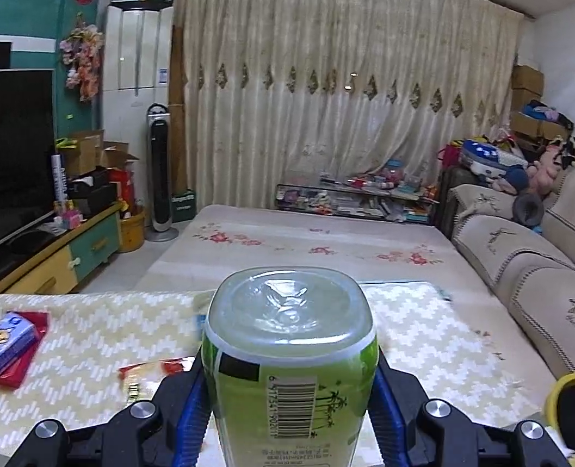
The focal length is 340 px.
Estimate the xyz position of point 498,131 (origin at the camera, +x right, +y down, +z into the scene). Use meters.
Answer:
(1.807, -0.921, 2.387)

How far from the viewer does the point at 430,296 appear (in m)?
0.418

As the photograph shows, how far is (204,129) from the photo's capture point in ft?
8.756

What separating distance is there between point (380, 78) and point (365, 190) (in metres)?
0.962

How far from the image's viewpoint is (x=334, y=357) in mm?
81

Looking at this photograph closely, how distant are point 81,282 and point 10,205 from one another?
2.044 ft

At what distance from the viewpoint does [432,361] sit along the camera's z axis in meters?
0.329

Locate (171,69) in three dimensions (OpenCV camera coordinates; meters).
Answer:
(-0.908, -1.320, 2.315)

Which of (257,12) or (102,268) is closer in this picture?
(102,268)

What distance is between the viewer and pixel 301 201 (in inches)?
101.15

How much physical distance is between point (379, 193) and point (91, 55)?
2340 millimetres

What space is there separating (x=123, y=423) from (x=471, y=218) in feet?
7.139

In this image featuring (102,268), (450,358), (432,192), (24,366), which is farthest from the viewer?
(432,192)

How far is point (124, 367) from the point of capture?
0.270m

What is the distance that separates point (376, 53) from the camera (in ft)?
7.855

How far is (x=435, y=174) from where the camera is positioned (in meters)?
2.690

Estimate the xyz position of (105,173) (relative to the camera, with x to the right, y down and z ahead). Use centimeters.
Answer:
(-113.6, -40.2, 186.4)

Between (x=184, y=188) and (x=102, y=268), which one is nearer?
(x=102, y=268)

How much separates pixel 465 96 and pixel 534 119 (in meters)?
0.675

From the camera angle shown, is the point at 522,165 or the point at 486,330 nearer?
the point at 486,330

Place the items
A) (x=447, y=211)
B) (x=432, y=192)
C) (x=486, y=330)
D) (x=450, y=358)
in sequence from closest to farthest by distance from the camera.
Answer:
(x=450, y=358)
(x=486, y=330)
(x=447, y=211)
(x=432, y=192)

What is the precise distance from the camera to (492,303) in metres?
1.418

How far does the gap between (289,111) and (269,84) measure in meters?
0.281
